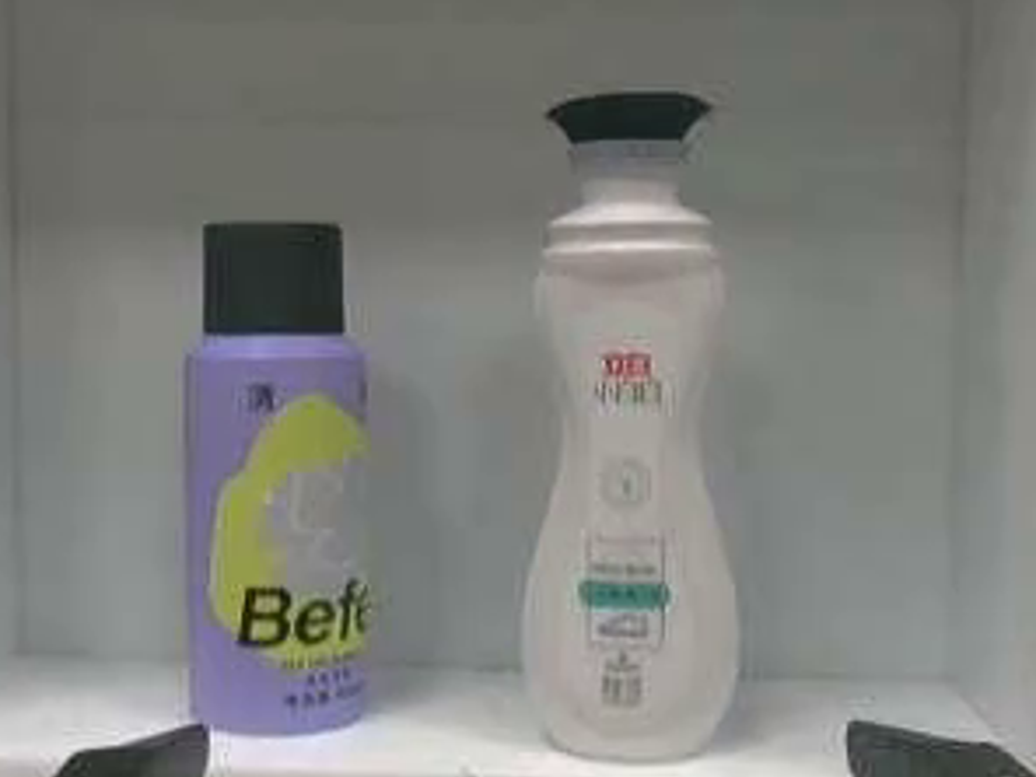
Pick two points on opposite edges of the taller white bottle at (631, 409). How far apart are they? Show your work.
Actual span ≈ 14.6 cm
Edges: (631, 92), (631, 761)
Span in pixels = 761 - 92 = 669 px
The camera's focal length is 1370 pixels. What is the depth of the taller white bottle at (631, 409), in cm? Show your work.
Depth = focal length * actual span / span in pixels = 1370 * 14.6 / 669 = 29.9 cm
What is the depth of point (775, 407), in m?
0.377
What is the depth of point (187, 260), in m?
0.393
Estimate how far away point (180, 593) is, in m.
0.398
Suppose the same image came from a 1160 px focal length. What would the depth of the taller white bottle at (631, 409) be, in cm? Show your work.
Depth = focal length * actual span / span in pixels = 1160 * 14.6 / 669 = 25.3 cm
